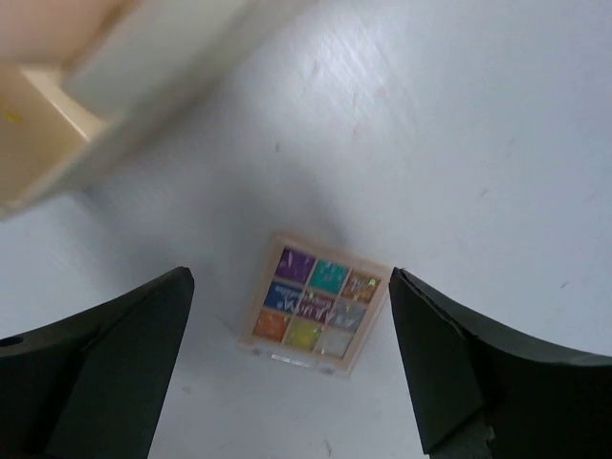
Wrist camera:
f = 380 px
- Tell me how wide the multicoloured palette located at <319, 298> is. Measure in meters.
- 0.068 meters
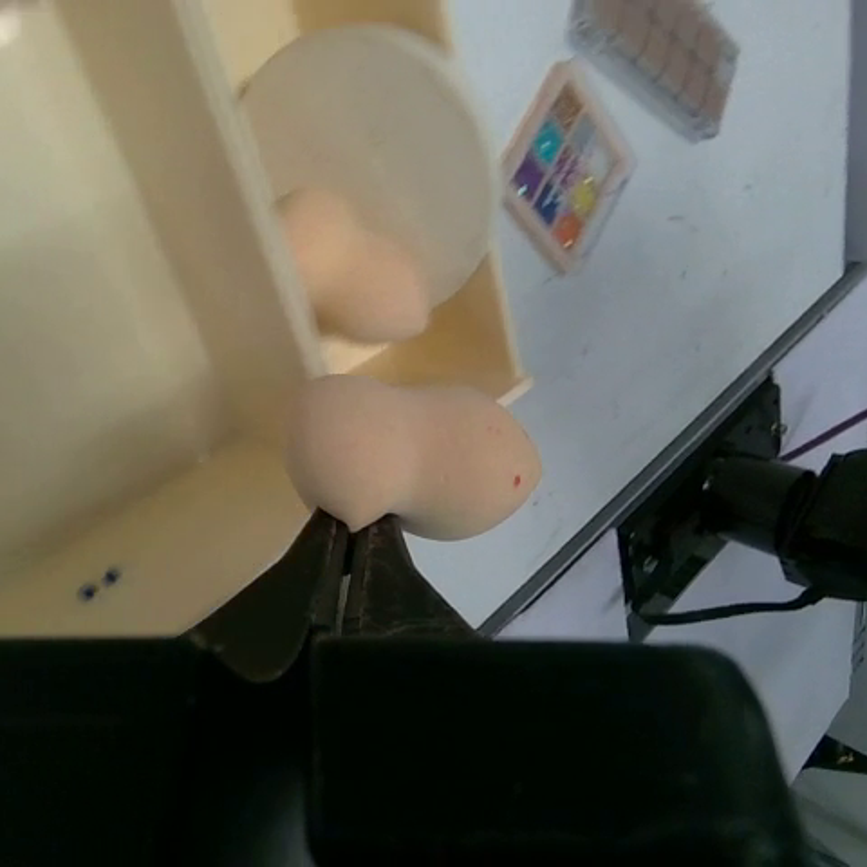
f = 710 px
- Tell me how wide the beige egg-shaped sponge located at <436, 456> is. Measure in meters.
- 0.028 meters
